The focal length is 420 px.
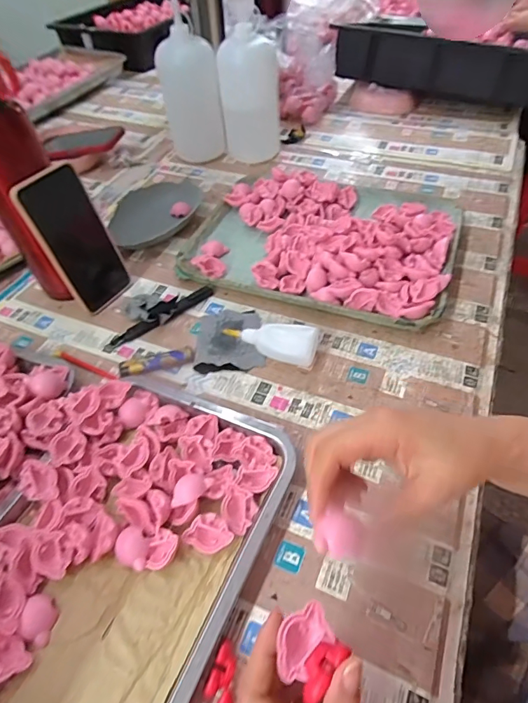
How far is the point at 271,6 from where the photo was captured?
3.029 ft

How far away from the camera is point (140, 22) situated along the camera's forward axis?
1223 mm

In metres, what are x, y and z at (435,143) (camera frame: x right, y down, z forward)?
(0.297, -0.359, 0.730)

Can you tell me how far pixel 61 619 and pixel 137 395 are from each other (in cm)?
19.0

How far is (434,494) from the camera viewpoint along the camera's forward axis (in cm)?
23.5

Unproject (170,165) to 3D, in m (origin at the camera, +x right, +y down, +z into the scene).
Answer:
(-0.167, -0.333, 0.754)

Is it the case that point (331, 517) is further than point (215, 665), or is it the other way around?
point (215, 665)

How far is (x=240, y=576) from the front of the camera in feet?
1.022

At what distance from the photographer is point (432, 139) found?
744 millimetres

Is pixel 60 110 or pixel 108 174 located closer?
pixel 108 174

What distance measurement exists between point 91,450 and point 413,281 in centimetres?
38.5

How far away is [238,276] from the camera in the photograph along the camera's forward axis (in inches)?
21.60

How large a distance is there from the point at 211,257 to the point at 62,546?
1.187ft

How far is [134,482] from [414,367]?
29.6 cm

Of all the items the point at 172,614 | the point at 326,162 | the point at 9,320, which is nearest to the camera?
the point at 172,614

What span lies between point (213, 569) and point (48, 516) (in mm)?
146

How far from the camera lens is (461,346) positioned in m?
0.453

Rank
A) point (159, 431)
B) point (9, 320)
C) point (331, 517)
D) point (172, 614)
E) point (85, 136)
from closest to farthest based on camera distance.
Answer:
point (331, 517) → point (172, 614) → point (159, 431) → point (9, 320) → point (85, 136)

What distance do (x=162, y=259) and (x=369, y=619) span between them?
480mm

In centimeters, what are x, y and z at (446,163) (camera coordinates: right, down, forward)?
(30.0, -31.0, 69.2)

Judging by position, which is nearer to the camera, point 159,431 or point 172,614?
point 172,614

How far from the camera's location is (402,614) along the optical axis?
0.299m

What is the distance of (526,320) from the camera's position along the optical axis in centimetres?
140.9
